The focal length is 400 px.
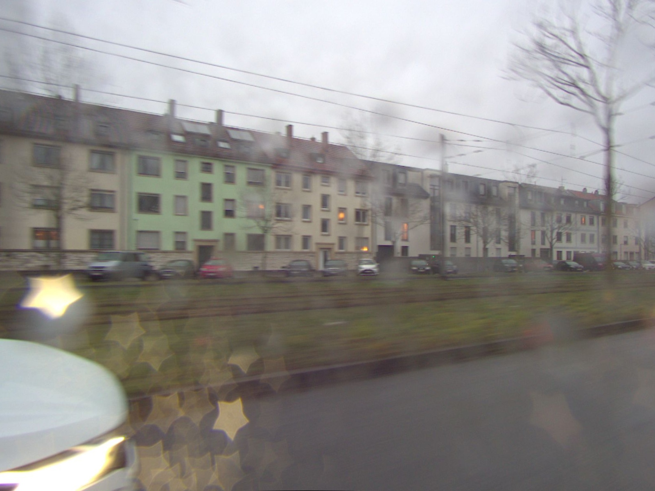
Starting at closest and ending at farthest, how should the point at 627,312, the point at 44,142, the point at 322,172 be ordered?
the point at 627,312
the point at 44,142
the point at 322,172

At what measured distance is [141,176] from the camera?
33.9 meters

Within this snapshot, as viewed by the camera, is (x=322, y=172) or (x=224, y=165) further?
(x=322, y=172)

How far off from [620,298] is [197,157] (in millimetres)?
33124

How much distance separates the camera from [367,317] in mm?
7800

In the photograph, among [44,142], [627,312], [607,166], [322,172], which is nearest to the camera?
[627,312]

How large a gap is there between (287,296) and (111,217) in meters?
27.0

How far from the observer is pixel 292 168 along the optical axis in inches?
1651

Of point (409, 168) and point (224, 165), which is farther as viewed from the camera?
point (409, 168)

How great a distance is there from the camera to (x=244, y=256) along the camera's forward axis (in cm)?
3886

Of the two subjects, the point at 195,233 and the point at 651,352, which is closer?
the point at 651,352

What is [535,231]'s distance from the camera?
65.6 metres

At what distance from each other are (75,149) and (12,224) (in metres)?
7.11

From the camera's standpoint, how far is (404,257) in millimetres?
50178

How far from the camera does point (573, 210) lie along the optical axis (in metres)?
71.9

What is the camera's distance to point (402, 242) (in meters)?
50.2

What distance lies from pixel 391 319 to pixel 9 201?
3304 centimetres

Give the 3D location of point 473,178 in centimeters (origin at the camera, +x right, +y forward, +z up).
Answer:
(2085, 5914, 931)

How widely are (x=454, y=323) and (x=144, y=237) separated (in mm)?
32419

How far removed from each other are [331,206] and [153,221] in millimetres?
18597

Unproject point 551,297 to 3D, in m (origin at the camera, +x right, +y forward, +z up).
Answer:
(6.34, 11.73, -1.41)

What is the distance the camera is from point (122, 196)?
33.1 m

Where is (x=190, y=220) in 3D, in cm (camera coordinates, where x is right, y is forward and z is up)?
(-1251, 3605, 220)
